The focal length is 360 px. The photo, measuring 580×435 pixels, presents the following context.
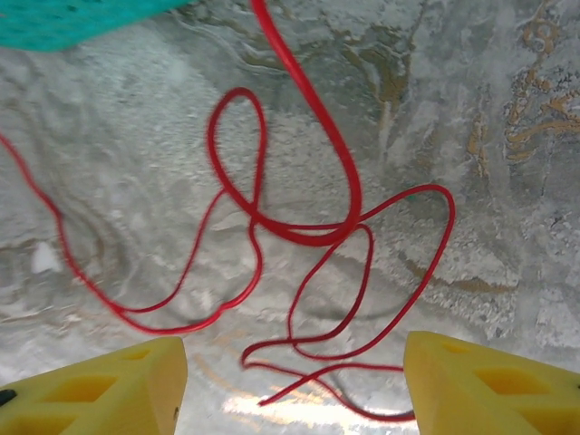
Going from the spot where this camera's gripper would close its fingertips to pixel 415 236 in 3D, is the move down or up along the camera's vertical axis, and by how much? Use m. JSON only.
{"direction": "up", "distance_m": 0.029}

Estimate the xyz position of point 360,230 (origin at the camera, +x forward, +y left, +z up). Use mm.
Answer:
(137, -27, -5)

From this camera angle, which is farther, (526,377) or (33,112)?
(33,112)

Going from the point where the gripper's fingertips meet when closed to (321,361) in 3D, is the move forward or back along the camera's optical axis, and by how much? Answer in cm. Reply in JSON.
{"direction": "forward", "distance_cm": 5.0}

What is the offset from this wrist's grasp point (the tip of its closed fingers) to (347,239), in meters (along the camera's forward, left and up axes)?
(0.045, -0.021, 0.027)

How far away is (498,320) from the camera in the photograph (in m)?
0.122

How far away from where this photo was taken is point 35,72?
19.3 cm

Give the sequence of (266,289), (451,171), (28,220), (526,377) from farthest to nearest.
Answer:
(28,220)
(266,289)
(451,171)
(526,377)

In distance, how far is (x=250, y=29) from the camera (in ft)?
0.492

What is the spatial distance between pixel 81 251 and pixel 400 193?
16.3cm

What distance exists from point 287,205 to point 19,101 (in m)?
0.172

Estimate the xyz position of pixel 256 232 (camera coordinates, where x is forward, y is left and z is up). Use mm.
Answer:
(152, 15, -6)

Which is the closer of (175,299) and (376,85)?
(376,85)

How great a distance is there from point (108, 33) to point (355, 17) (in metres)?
0.124

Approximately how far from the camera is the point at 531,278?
118 millimetres

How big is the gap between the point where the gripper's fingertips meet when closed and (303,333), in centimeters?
5.4

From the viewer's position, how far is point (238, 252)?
155 millimetres

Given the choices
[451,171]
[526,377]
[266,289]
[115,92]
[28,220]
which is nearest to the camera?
[526,377]

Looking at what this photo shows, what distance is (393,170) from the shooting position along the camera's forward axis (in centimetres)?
13.2

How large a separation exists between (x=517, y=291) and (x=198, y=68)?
0.511 feet

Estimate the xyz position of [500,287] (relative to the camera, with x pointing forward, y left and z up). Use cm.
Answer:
(12.2, -7.3, -2.4)

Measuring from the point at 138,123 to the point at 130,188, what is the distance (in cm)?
3.2

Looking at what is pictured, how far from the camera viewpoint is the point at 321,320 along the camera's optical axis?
143 mm

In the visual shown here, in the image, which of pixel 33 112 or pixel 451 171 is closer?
pixel 451 171

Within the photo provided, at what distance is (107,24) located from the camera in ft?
0.524

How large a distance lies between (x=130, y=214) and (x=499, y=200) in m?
0.160

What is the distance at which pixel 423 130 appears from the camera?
0.422 ft
